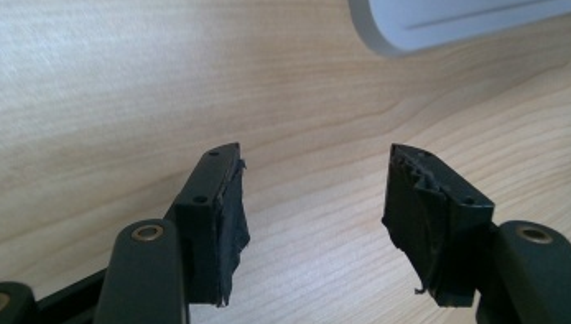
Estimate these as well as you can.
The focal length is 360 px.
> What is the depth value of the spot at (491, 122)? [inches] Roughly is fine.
Somewhere near 8in.
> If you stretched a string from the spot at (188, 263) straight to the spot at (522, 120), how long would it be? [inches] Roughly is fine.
It comes to 9in.
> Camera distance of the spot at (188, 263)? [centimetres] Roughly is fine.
I'd estimate 8cm.
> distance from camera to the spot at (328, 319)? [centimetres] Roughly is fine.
It's about 16cm away.
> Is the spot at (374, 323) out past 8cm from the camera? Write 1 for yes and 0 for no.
1
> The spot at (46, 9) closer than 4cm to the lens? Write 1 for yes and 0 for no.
0
